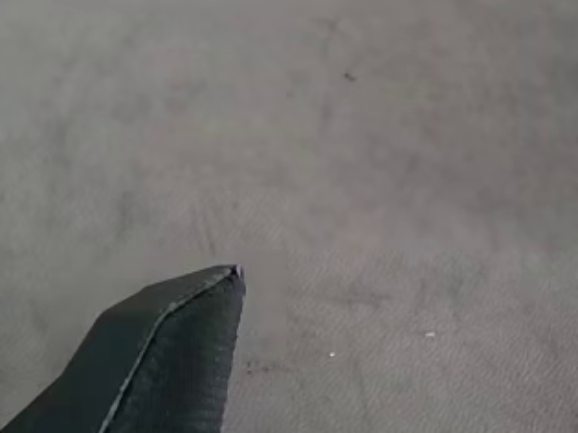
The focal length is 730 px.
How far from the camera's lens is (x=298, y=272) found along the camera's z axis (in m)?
0.120

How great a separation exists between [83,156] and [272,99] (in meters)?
0.037

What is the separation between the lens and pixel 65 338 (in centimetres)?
10.7

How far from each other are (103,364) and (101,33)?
90 mm

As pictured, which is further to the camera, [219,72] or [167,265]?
[219,72]

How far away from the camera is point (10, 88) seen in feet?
0.446

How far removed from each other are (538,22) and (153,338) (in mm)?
135

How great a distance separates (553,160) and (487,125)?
0.016 metres

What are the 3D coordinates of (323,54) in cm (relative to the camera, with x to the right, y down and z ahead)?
(0.8, -3.5, 15.4)

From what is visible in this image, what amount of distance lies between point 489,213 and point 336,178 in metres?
0.029

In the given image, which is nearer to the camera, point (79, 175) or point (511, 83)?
point (79, 175)

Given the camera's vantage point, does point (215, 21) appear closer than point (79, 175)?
No

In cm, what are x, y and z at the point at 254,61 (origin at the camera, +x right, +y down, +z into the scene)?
(-0.7, -3.2, 15.0)

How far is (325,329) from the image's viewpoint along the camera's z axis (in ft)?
0.372

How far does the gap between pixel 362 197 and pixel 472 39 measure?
0.192 feet

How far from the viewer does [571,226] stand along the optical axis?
13.3 cm

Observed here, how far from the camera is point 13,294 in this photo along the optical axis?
111 mm

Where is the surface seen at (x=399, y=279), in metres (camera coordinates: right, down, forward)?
(0.019, 0.011, 0.121)

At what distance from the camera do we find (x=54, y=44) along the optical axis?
144mm

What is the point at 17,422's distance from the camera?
70 mm

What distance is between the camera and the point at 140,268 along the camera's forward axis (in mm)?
116
